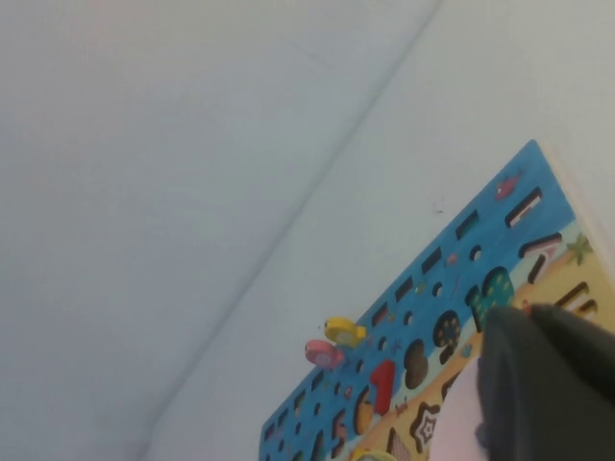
### hey which is further back, the spot at pixel x=466, y=112 or the spot at pixel x=227, y=195
the spot at pixel x=227, y=195

### Say the depth of the spot at pixel x=31, y=276.
95.9 cm

### How far is the spot at pixel x=105, y=35 from me, looking through this camera?
73.0 cm

### Quick check: how far is the spot at pixel x=200, y=242 from the spot at pixel x=47, y=445?
63.7 cm

### Give me the range from the camera to the spot at pixel x=369, y=149.
74.5 cm

### Is it the case that the spot at pixel x=47, y=445 is closer to the camera than the spot at pixel x=200, y=242?
no

### Distance from the spot at pixel x=369, y=149 to the spot at pixel x=31, y=276?
59.7 cm

